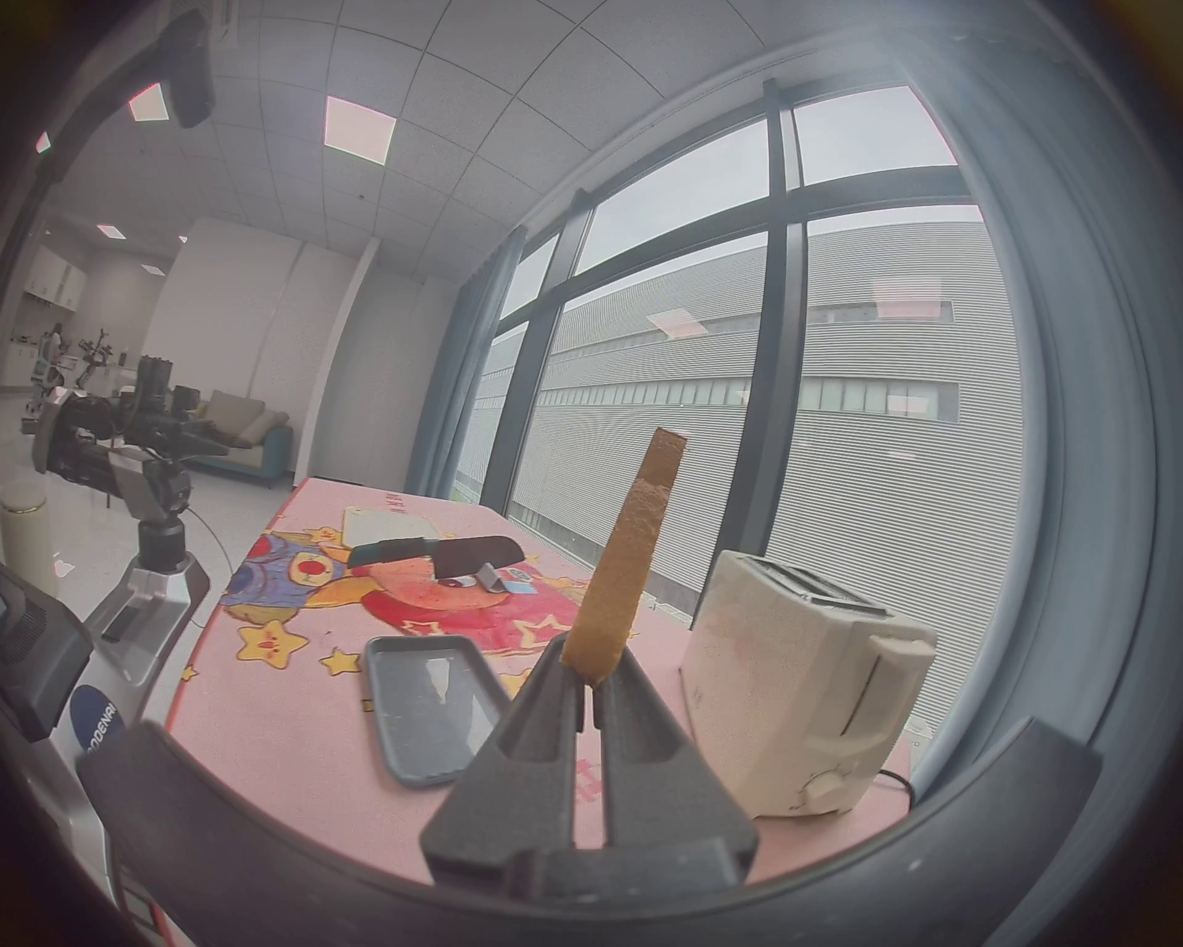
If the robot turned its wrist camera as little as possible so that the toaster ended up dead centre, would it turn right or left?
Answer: Right.
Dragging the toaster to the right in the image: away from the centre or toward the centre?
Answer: Away from the centre.
